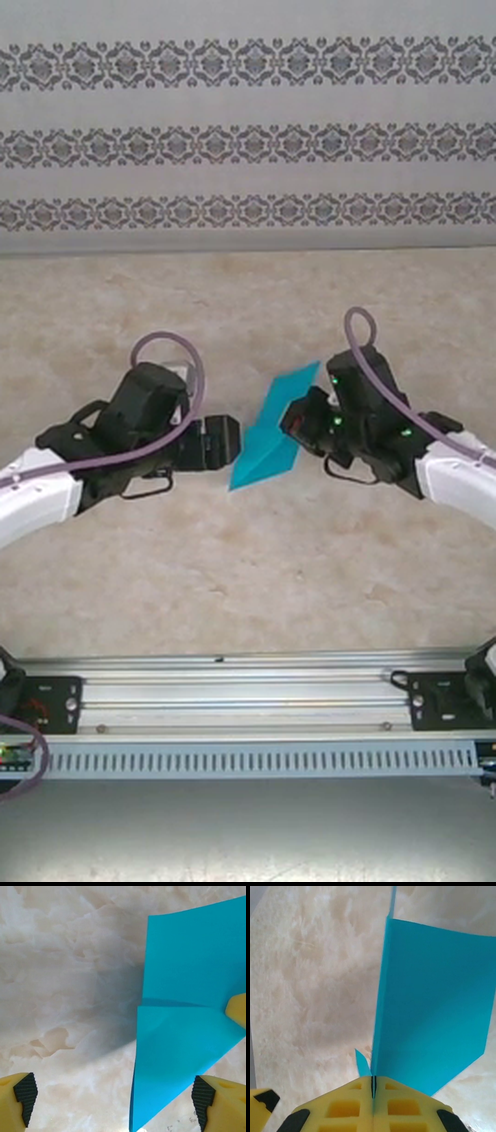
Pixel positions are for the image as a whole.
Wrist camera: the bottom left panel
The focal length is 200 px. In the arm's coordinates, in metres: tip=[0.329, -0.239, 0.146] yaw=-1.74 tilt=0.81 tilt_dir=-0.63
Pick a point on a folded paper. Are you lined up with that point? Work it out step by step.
Folded paper: at (198, 988)
Going straight down, the gripper lands at: (60, 1072)
Gap right in the picture ≈ 0.083 m
Gap up in the picture ≈ 0.068 m
Picture right, in the arm's axes = (cos(yaw), sin(yaw)) = (cos(-1.74), sin(-1.74)) = (-0.168, -0.986)
Picture up, in the arm's axes = (-sin(yaw), cos(yaw)) = (0.986, -0.168)
Move = gap right * picture right + gap up * picture up = 0.083 * (-0.168, -0.986) + 0.068 * (0.986, -0.168) = (0.053, -0.093) m
Target = tip + move = (0.329, -0.239) + (0.053, -0.093) = (0.382, -0.332) m
Length of the move = sqrt(0.053^2 + (-0.093)^2) = 0.107 m
Lined up (within 0.02 m)? 0.107 >= 0.02, so no
